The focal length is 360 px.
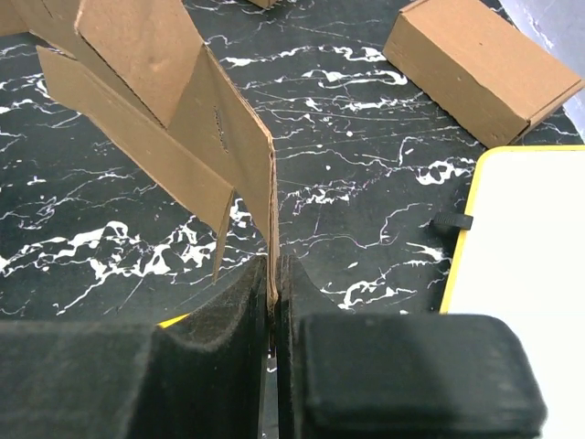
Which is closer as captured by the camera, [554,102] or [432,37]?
[554,102]

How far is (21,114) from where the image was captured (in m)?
0.371

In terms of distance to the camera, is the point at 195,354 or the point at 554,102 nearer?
the point at 195,354

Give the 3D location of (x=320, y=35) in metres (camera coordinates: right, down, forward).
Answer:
(0.033, -0.228, 0.435)

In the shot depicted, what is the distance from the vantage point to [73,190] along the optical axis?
0.340 meters

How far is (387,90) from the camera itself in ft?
1.331

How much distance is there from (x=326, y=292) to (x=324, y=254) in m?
0.034

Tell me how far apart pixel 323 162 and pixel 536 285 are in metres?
0.210

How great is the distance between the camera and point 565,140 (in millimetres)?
392

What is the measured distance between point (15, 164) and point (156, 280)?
191 mm

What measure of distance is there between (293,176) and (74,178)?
0.213 m

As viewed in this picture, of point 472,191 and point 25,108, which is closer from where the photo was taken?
point 472,191

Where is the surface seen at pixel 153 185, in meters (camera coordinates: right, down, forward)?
(-0.135, -0.036, 0.346)

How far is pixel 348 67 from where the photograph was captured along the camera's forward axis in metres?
0.417

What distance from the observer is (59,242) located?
1.047 feet

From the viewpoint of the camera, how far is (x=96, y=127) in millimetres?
368

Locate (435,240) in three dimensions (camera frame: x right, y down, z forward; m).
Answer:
(0.134, 0.017, 0.337)

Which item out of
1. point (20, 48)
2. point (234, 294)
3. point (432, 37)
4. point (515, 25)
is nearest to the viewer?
point (234, 294)

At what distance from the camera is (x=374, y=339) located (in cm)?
3.9

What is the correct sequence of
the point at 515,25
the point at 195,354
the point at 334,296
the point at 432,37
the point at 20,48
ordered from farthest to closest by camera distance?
the point at 515,25
the point at 20,48
the point at 432,37
the point at 334,296
the point at 195,354

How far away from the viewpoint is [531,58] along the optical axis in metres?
0.365

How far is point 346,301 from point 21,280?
0.920 feet

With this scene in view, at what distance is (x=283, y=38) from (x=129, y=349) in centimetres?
45.7
